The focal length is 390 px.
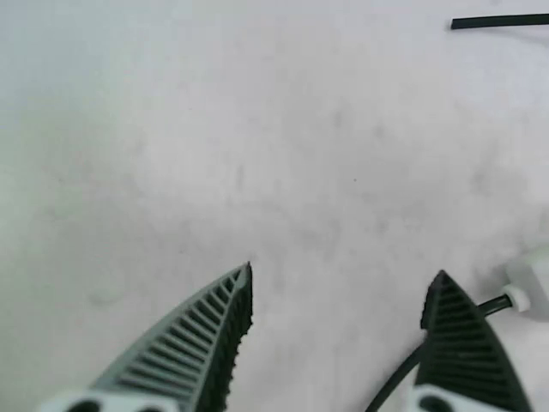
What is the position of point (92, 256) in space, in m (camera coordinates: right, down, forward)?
(-0.082, 0.023, 0.174)

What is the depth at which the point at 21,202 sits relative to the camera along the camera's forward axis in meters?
0.181

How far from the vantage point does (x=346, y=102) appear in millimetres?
194

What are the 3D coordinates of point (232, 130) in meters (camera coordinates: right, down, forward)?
(-0.020, -0.036, 0.186)

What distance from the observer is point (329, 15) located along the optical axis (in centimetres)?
20.4

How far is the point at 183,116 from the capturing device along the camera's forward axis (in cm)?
18.7

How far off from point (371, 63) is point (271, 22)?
56 mm

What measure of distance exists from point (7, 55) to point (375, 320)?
8.85 inches

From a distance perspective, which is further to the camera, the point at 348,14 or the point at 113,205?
the point at 348,14

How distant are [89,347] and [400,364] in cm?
13.3

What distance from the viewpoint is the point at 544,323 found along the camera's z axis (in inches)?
6.84

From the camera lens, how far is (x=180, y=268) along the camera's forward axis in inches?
6.76

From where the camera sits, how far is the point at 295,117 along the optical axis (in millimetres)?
190

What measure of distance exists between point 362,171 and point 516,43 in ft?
0.359

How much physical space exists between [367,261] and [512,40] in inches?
5.54

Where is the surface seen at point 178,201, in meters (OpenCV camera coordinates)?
(-0.044, -0.002, 0.178)

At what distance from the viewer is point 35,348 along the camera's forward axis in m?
0.167

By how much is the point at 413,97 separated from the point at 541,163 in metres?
0.069

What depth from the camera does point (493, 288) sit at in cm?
17.7
